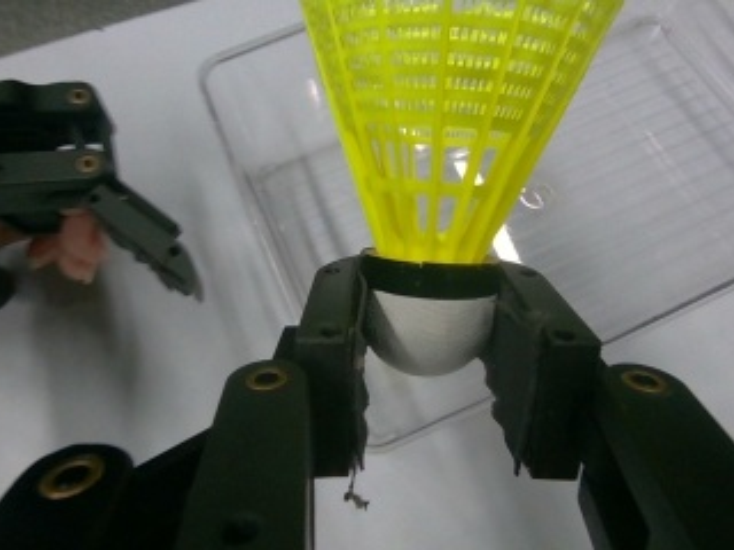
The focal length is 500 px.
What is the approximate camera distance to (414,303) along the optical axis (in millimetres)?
79

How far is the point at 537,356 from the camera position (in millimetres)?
70

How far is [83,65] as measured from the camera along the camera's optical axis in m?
0.288

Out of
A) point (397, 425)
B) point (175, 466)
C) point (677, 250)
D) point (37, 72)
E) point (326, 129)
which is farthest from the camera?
point (37, 72)

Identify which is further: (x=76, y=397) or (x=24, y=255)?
(x=24, y=255)

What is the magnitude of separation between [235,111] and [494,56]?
237 mm

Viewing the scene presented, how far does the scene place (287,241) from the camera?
0.804ft

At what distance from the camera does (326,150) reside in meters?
0.262

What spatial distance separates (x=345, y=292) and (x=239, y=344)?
163 millimetres

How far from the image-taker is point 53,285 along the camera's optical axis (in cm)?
24.3

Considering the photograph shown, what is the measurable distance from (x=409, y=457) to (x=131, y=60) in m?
0.265

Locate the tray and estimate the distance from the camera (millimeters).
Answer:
(693, 207), 242 millimeters

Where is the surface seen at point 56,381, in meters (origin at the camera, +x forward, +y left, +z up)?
(0.227, 0.142, -0.049)

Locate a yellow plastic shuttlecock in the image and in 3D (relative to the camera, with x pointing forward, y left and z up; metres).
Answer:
[453,127], at (0.068, -0.012, 0.020)

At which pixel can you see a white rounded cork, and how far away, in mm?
[430, 333], 81 mm

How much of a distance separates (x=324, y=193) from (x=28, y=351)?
6.22 inches

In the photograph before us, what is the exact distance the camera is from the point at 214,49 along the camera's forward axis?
28.9 centimetres

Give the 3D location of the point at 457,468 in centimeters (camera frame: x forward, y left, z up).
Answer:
(20.7, -3.8, -8.1)

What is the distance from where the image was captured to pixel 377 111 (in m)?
0.070

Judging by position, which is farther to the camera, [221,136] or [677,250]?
[221,136]
